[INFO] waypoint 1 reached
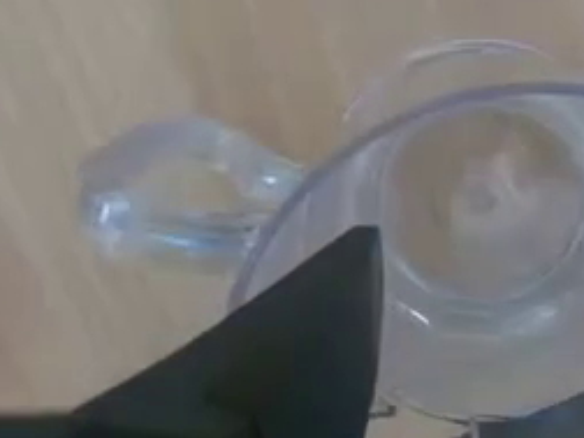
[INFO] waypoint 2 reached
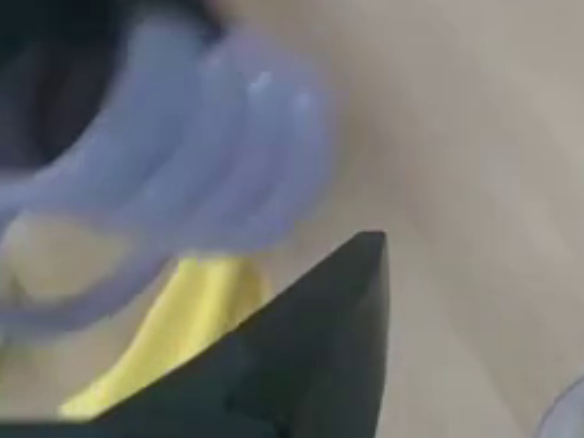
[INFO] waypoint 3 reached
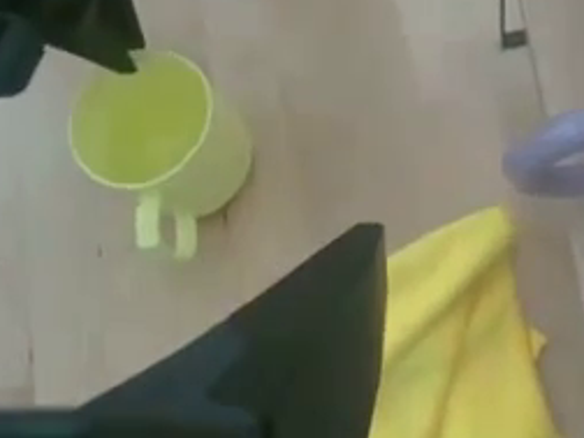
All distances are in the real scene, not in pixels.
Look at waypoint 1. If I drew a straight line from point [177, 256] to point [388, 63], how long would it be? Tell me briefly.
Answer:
65mm
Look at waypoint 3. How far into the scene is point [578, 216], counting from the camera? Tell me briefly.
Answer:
Approximately 317mm.
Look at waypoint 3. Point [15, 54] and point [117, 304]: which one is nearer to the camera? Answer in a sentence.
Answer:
Point [15, 54] is nearer.
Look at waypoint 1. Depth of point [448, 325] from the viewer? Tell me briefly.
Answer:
152mm from the camera.
